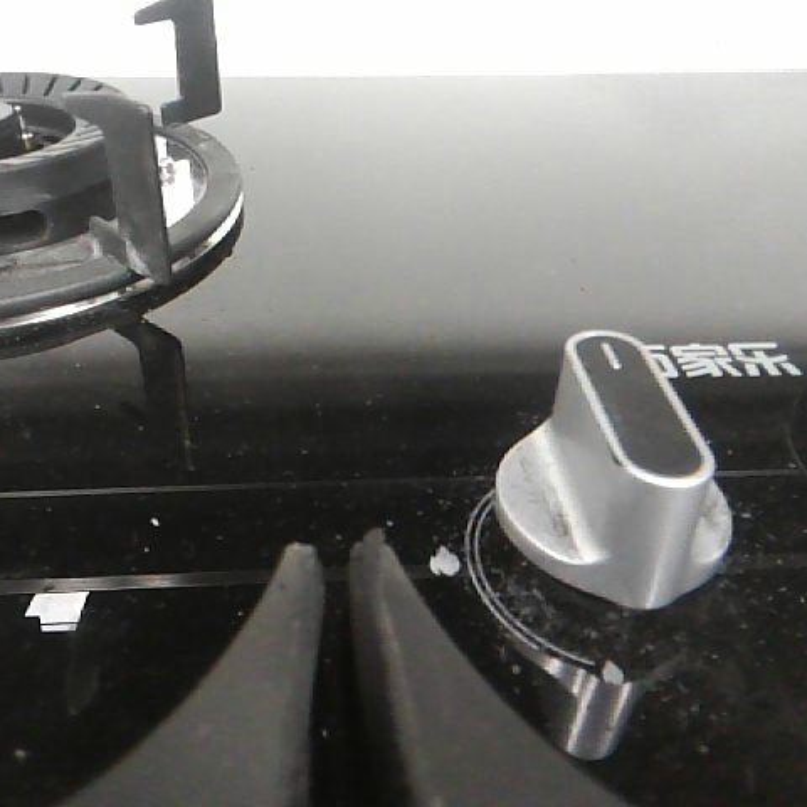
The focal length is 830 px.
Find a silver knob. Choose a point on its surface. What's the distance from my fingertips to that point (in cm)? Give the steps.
Where the fingertips would meet: pixel (334, 605), depth ≈ 11.6 cm
Silver knob: pixel (611, 500), depth ≈ 14.1 cm
Ahead = object depth − fingertip depth = 14.1 − 11.6 = 2.5 cm
Right of the fingertips ≈ 4.7 cm
Down from the fingertips ≈ -1.1 cm
Total distance = √(ahead² + right² + down²) = √(2.5² + 4.7² + (-1.1)²) = 5.4 cm
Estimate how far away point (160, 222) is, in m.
0.246
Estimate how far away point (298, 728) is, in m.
0.070
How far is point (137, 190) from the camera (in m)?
0.242
